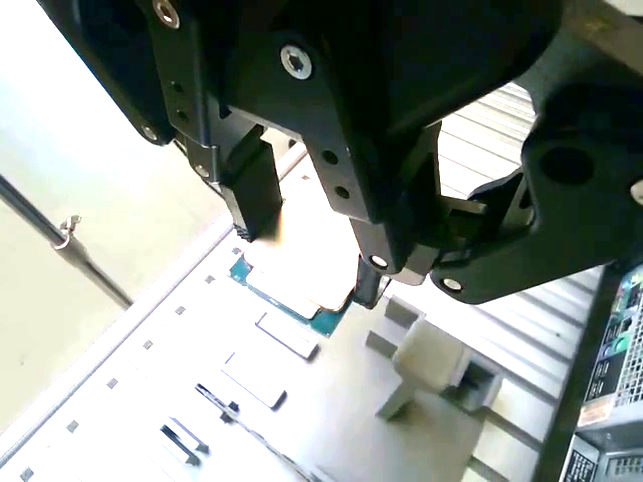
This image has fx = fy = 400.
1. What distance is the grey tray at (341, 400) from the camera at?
Close to 32.1 centimetres.
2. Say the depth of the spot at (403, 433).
I'd say 30.8 centimetres.
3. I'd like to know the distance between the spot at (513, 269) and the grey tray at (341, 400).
I'd say 26.4 centimetres.
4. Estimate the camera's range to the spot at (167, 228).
The depth is 143.8 centimetres.
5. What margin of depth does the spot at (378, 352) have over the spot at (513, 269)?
By about 25.2 centimetres.
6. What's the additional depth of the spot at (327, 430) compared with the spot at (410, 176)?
It's 21.7 centimetres deeper.
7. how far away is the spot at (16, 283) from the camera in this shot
Somewhere near 131.7 centimetres.
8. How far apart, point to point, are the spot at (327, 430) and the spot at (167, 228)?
127.7 centimetres
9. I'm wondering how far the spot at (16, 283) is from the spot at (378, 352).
Estimated: 145.0 centimetres.
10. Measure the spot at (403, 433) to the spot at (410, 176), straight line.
Roughly 27.5 centimetres in a straight line.
